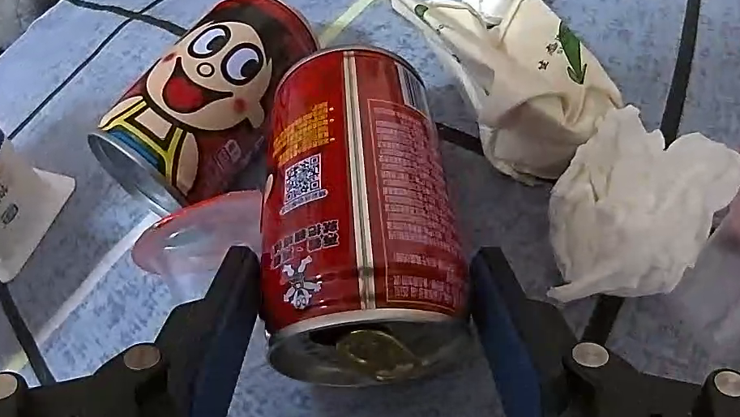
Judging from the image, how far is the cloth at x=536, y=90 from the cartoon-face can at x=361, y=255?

6.3 centimeters

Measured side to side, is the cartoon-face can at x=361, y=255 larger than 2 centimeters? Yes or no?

Yes

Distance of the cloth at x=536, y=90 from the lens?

12.5 centimeters

